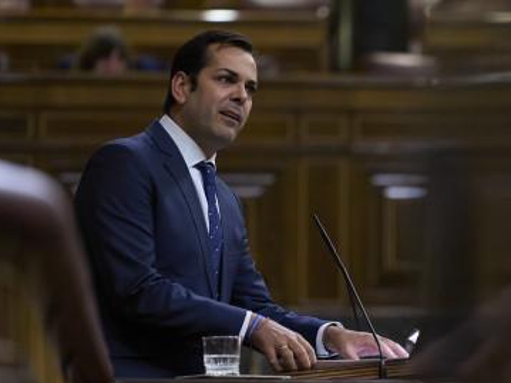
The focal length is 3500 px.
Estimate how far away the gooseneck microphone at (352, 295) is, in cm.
789.5
